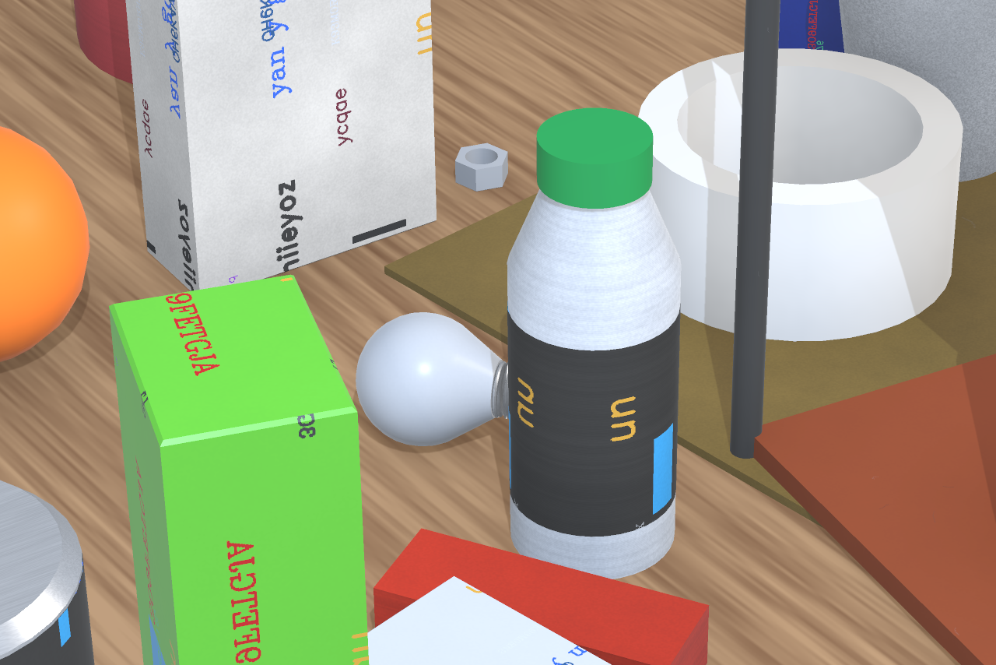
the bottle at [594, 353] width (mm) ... 45
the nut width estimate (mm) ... 17
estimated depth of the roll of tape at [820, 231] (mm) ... 898
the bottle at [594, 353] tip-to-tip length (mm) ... 130
